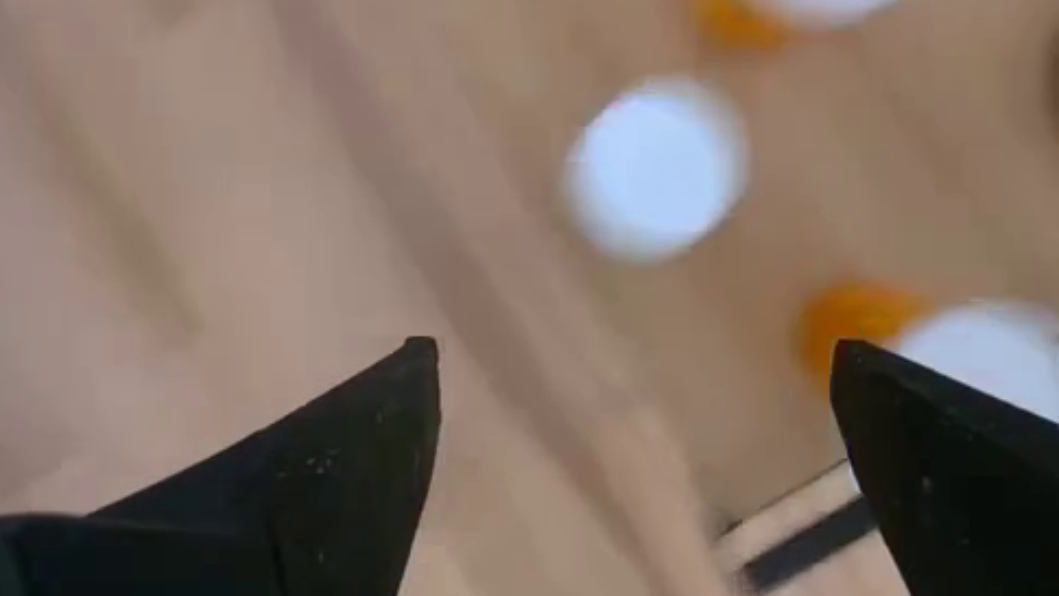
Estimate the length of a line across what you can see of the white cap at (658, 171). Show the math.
Actual size: about 3.2 cm
Opposite edges: (601, 114), (712, 225)
Size in the image = sqrt((712 - 601)^2 + (225 - 114)^2) = 157 px
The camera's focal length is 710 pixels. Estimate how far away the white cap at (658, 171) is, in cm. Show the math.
Distance = focal length * actual size / size in the image = 710 * 3.2 / 157 = 14.5 cm
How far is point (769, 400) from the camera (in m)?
0.22
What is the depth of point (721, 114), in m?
0.21
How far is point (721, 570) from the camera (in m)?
0.38
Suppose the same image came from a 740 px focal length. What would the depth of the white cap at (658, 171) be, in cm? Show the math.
Distance = focal length * actual size / size in the image = 740 * 3.2 / 157 = 15.1 cm
